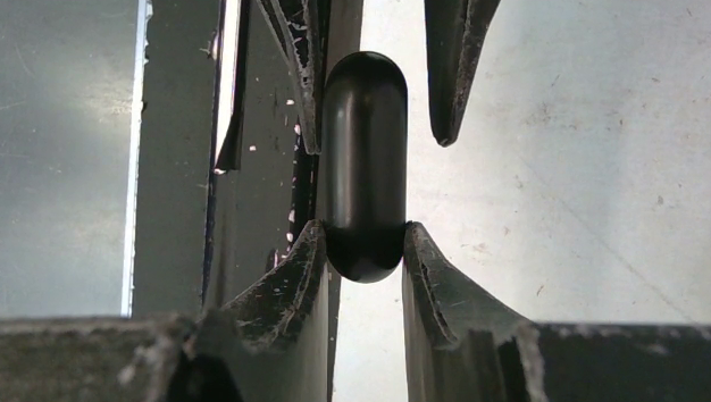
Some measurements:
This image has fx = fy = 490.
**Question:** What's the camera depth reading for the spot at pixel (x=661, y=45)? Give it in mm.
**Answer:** 234 mm

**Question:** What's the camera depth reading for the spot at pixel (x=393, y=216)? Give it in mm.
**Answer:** 136 mm

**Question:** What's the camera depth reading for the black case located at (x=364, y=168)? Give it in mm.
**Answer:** 132 mm

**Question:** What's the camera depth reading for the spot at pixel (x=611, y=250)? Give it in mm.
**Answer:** 250 mm

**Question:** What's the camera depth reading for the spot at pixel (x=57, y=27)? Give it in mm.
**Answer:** 357 mm

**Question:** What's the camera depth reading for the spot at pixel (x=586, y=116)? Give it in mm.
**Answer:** 248 mm

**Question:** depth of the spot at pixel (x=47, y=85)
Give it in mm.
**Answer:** 364 mm

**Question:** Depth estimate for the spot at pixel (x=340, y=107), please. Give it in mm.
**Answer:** 133 mm

